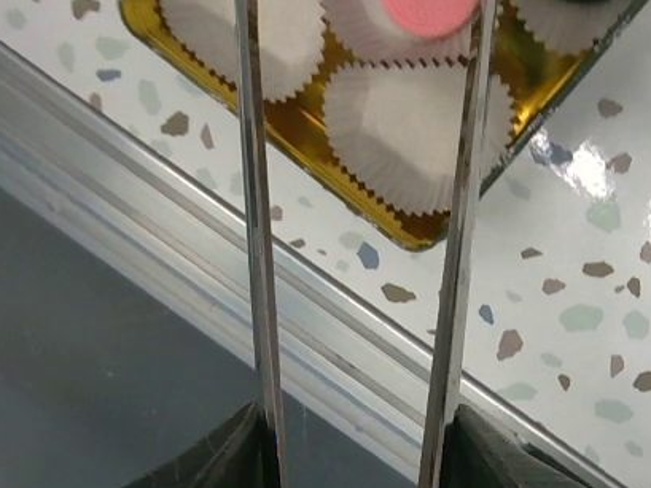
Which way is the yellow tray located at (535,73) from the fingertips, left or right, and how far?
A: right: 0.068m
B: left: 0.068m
A
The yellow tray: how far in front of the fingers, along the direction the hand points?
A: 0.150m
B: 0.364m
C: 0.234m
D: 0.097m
A
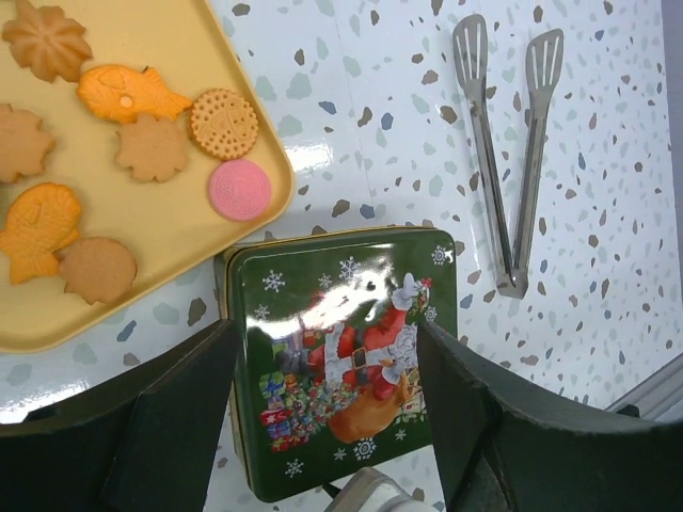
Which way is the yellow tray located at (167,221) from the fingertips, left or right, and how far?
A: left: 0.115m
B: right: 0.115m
A
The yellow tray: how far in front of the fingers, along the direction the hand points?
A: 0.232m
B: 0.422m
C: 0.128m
C
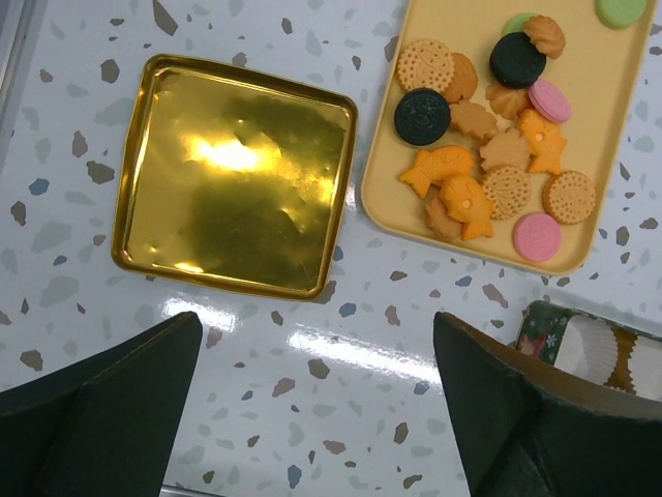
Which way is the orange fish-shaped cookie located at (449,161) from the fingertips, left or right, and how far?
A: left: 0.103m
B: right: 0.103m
B
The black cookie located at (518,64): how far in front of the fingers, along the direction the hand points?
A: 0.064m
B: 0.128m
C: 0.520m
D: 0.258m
D
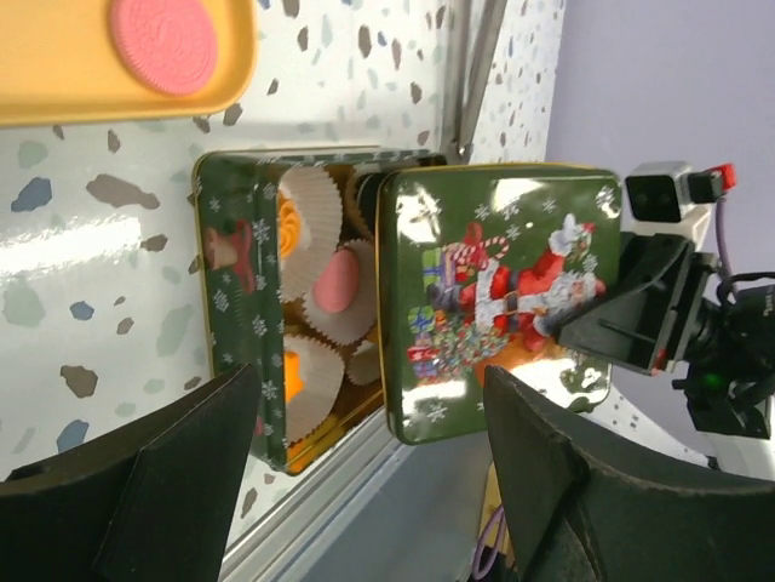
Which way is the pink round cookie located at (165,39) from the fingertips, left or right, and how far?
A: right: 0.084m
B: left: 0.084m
B
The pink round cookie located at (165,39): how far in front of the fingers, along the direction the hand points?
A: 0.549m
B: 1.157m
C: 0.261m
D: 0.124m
D
